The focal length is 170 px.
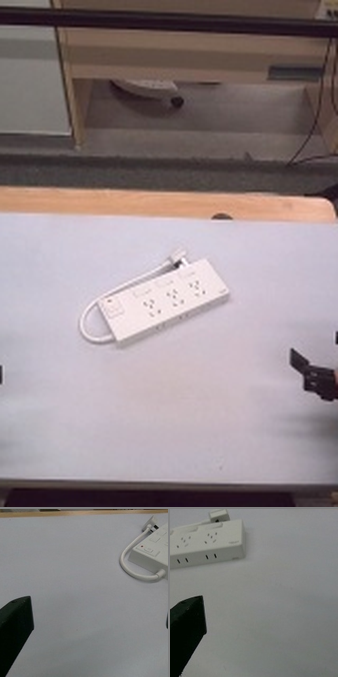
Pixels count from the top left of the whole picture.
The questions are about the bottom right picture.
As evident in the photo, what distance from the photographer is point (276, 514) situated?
350 millimetres

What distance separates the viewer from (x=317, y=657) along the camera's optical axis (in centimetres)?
14.5

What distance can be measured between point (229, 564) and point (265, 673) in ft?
0.538

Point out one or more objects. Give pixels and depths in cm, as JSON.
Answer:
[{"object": "power strip", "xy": [177, 547], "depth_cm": 26.8}]

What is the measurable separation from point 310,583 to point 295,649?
0.087m

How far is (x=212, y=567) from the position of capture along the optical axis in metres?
0.258

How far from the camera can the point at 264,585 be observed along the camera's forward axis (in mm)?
216

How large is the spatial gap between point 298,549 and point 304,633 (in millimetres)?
141

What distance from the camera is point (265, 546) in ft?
0.905

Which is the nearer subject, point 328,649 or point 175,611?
point 175,611

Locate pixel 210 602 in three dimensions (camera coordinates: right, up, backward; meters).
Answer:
(-0.052, -0.011, -0.210)

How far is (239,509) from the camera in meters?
0.401

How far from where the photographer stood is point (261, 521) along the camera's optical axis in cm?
34.1

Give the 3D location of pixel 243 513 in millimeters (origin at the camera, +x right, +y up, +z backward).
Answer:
(-22, 177, -380)

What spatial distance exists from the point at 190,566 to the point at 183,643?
0.215 meters

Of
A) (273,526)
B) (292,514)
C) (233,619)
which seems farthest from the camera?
(292,514)

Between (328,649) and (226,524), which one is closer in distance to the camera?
(328,649)

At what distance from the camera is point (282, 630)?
0.552 ft
